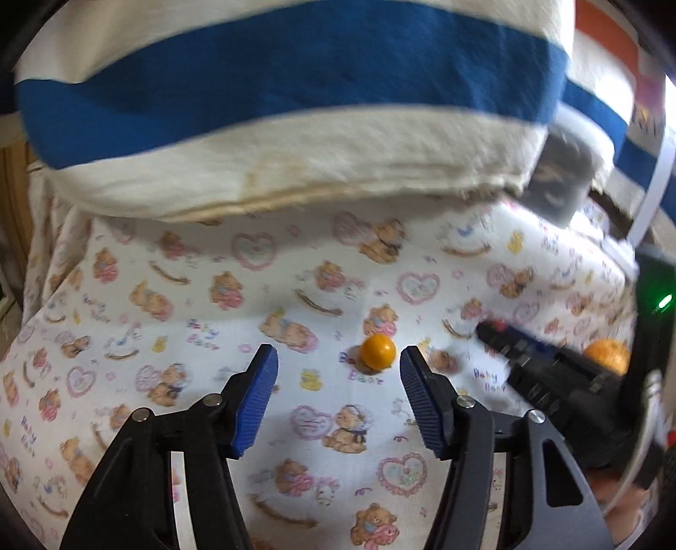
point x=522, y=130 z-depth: 9.7 centimeters
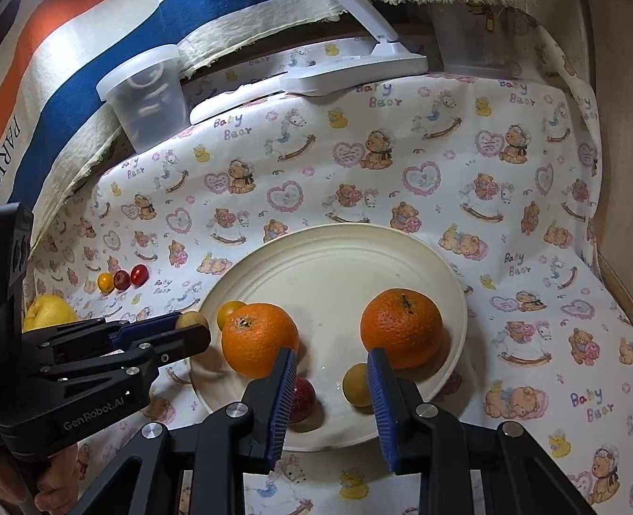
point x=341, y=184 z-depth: 26.6 centimeters
